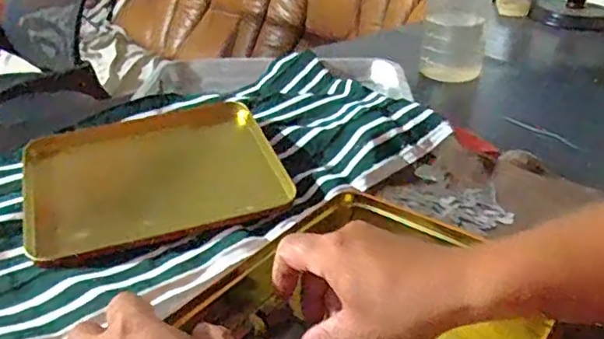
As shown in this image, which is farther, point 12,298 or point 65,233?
point 65,233

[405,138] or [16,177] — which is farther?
[405,138]

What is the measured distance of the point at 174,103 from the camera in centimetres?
71.5

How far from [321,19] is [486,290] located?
5.290ft

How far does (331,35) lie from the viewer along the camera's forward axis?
1849 mm

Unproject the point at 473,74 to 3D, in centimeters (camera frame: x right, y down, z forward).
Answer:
(26.9, -15.0, 90.9)

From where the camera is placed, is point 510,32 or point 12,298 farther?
point 510,32

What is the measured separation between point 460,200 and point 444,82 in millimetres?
377

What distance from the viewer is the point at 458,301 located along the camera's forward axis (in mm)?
339

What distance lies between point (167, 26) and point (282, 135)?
5.843ft

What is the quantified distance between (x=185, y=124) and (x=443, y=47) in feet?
1.413

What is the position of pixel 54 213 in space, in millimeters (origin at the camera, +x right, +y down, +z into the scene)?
(-229, 41, 537)

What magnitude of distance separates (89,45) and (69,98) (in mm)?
865

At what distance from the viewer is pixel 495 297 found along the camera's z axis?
0.337 meters

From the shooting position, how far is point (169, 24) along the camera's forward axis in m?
2.271

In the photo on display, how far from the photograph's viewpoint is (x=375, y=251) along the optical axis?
1.200 ft

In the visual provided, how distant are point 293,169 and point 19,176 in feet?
0.918

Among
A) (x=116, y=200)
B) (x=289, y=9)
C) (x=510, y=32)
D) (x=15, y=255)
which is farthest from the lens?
(x=289, y=9)

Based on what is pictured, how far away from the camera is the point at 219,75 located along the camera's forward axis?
2.892 feet

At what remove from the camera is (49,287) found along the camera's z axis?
0.468 meters

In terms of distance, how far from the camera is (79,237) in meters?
0.524

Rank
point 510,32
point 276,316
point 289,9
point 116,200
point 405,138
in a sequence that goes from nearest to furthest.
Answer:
point 276,316
point 116,200
point 405,138
point 510,32
point 289,9

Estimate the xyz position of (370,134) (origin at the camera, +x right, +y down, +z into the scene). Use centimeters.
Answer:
(7.8, -3.9, 65.6)
